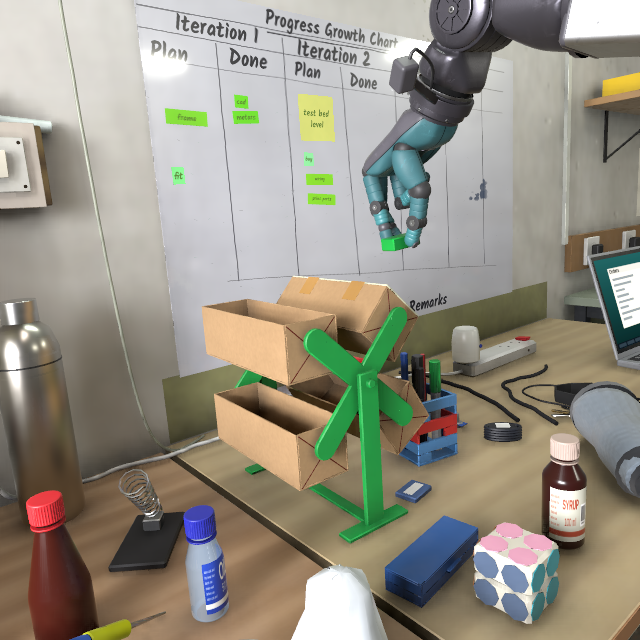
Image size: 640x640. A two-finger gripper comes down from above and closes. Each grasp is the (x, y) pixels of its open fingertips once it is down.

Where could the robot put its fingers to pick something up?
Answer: [[466, 569], [568, 578]]

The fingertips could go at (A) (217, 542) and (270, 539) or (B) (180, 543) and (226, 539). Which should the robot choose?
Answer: B

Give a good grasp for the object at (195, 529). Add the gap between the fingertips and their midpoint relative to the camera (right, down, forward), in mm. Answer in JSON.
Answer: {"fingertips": [[174, 549], [229, 537]], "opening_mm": 48, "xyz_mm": [-105, 200, 485]}

